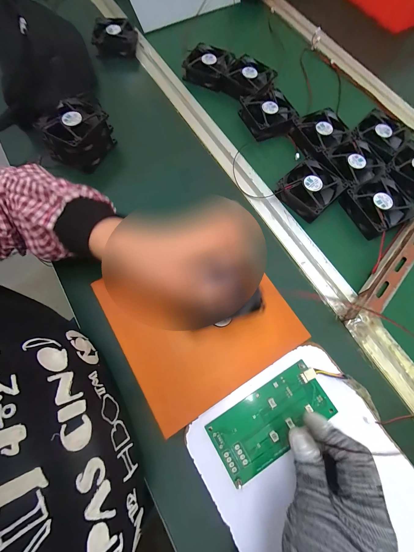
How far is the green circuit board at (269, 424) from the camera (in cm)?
26.4
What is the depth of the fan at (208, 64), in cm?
46.9
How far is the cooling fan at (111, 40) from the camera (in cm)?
49.4
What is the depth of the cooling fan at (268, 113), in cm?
43.1
